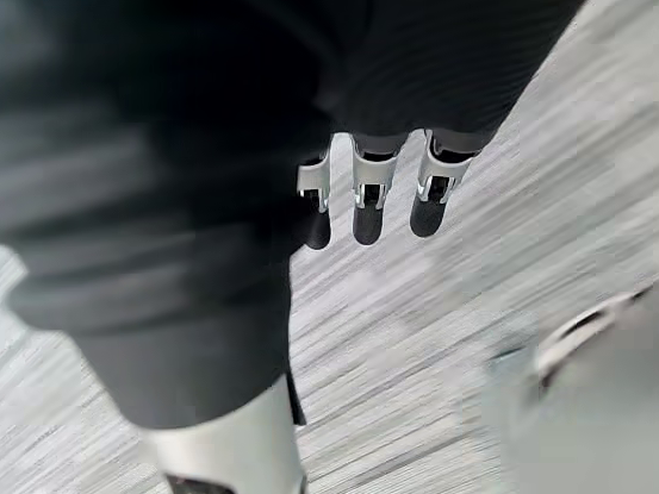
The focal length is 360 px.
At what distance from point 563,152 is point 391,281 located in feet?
1.039

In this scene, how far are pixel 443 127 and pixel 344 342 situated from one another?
1.898 ft

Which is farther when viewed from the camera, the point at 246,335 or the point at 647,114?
the point at 647,114

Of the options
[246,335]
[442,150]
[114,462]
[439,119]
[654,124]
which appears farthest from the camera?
[114,462]

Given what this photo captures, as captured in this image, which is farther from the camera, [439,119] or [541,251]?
[541,251]

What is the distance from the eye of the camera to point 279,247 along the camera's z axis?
0.204 feet

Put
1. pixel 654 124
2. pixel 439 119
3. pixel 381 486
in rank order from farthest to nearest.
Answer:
pixel 381 486
pixel 654 124
pixel 439 119

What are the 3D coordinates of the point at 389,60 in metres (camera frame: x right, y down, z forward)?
(0.011, -0.034, 0.067)

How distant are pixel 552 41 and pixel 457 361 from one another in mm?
556

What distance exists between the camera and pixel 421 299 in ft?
1.926

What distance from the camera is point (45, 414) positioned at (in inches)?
32.15

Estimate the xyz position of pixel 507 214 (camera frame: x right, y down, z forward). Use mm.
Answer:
(270, -48, 545)

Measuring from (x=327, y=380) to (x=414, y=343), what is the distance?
0.177 m

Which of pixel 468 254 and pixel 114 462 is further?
pixel 114 462

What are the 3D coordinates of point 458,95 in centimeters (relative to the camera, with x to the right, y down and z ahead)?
(2.8, -3.3, 8.0)

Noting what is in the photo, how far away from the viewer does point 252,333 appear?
6.2 cm

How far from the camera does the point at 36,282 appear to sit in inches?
1.98

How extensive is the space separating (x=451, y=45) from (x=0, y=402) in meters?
1.228

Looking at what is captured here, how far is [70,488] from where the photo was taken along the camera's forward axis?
789 millimetres

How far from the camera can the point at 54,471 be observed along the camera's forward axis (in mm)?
807

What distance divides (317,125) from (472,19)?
1.24 inches

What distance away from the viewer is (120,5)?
0.119 feet

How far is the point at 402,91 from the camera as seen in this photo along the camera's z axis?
0.249 ft
